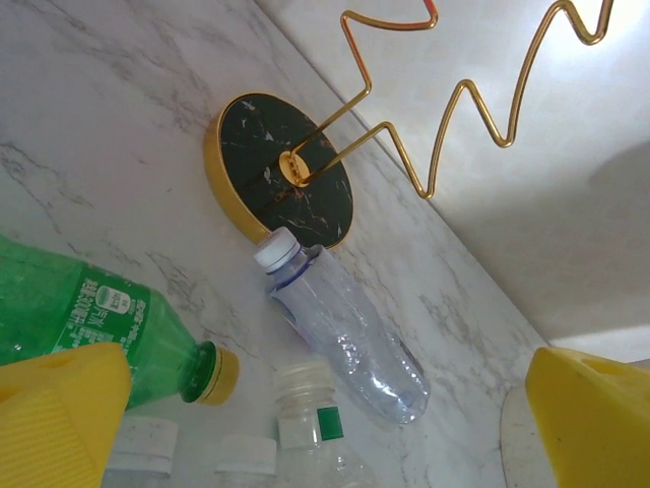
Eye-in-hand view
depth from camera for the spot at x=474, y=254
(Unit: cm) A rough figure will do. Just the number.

63

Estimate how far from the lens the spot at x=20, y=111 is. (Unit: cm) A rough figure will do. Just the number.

23

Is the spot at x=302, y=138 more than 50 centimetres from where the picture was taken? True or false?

false

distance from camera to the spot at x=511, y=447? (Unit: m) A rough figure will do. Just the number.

0.46

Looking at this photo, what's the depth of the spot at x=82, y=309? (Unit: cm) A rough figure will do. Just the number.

15

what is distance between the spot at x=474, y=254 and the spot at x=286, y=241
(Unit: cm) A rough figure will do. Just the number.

45

